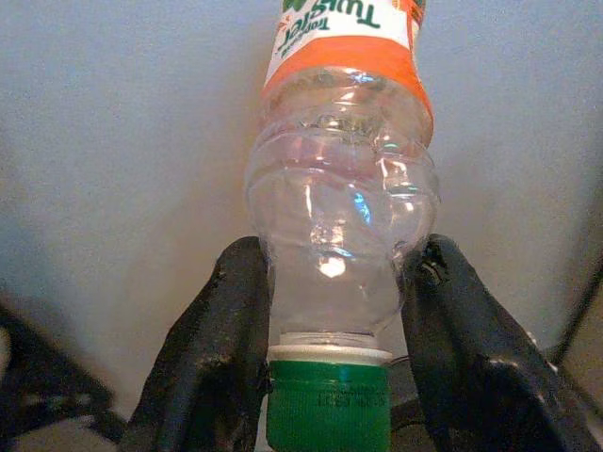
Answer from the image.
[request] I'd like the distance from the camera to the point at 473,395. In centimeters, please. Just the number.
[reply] 6.1
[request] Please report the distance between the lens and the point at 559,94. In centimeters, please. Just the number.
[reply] 37.9
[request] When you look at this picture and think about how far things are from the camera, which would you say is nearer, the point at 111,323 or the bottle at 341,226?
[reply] bottle at 341,226
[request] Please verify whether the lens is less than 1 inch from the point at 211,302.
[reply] no
